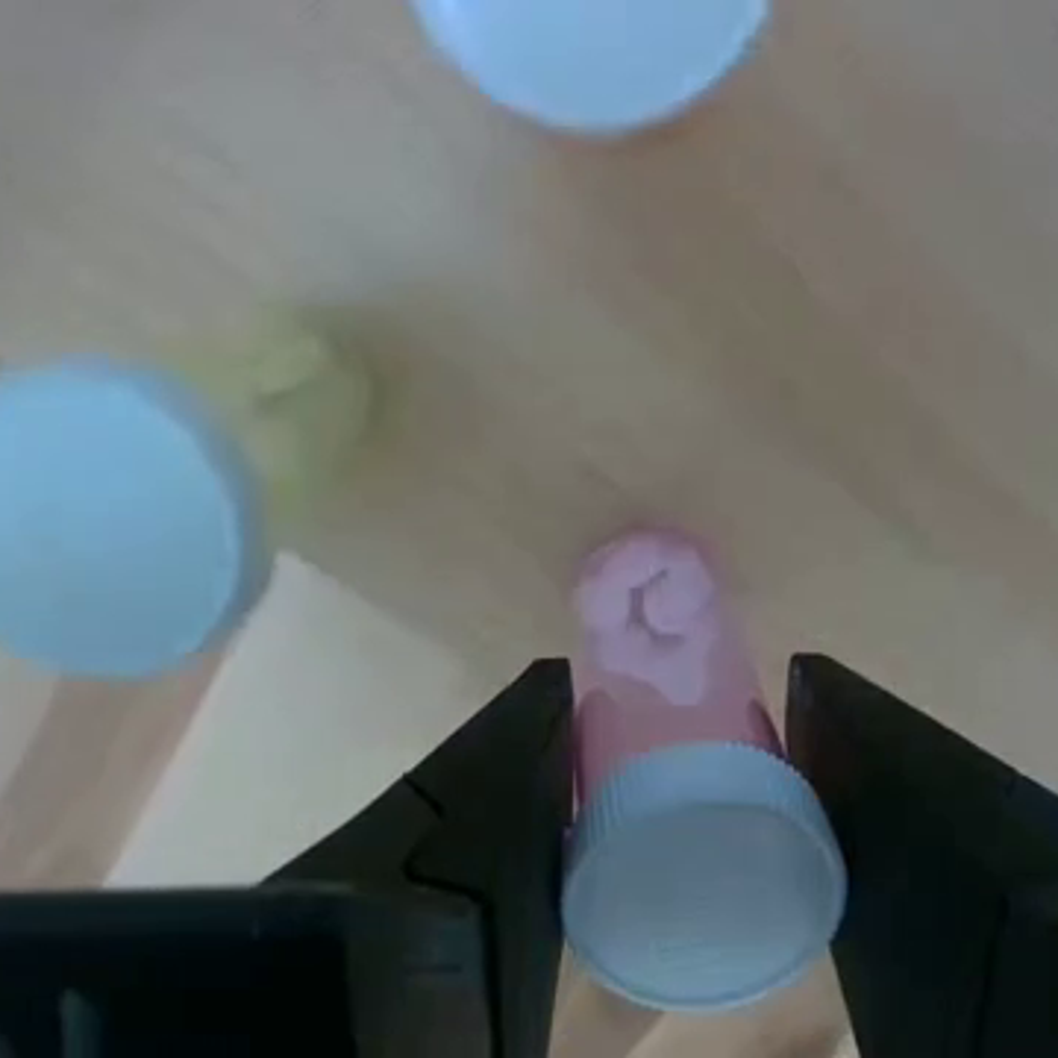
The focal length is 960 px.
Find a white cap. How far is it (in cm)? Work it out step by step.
Pixel: (706, 871)
Edge pixels: (568, 877), (844, 877)
Span in pixels = 844 - 568 = 276 px
Real span ≈ 2.3 cm
Depth = focal length * real span / span in pixels = 960 * 2.3 / 276 = 8.0 cm
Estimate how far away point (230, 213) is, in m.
0.121
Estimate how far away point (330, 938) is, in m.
0.035
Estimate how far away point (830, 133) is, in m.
0.117
